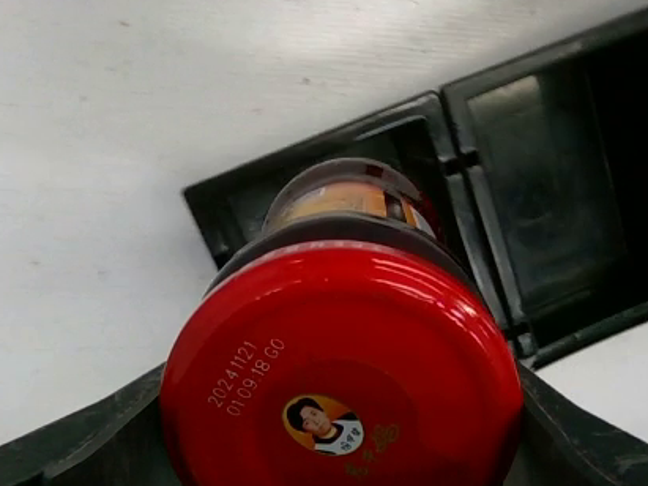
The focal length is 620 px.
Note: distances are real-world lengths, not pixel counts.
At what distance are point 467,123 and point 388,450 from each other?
0.654 feet

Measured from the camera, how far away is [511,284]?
0.297m

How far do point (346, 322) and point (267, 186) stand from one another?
0.189 meters

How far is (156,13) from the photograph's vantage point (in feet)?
1.084

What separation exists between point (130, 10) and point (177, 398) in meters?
0.273

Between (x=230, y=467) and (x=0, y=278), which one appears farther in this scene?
(x=0, y=278)

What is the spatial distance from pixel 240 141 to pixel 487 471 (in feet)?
0.878

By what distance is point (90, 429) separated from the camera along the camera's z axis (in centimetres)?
9.6

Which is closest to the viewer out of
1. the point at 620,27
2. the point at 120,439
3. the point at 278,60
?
the point at 120,439

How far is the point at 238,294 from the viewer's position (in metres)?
0.104

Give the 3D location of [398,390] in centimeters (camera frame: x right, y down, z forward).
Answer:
(1.3, 2.6, 10.6)

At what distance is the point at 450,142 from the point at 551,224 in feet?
0.427

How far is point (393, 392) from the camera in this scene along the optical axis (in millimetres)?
106

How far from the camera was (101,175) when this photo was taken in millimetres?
343

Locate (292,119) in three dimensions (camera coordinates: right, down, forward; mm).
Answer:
(-17, -67, 348)

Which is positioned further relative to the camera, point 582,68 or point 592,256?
point 592,256

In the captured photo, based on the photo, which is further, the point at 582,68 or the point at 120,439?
the point at 582,68

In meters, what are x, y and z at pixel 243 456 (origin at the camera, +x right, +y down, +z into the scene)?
(-0.014, 0.038, 0.110)

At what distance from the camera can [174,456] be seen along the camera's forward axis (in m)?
0.113

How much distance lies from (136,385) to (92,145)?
249mm

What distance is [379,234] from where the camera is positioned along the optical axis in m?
0.116

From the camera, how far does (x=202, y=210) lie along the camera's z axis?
0.897ft

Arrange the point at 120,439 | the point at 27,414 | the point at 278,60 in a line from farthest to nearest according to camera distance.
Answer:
the point at 27,414 > the point at 278,60 > the point at 120,439
